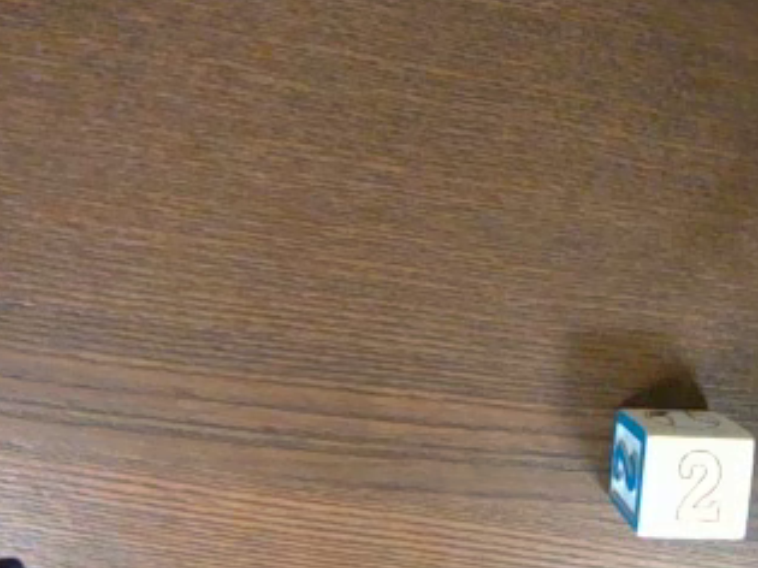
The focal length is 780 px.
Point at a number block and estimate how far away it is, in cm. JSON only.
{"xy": [679, 477], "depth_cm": 21.1}
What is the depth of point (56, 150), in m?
0.222
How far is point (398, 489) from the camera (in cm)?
23.9
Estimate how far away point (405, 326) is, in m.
0.233
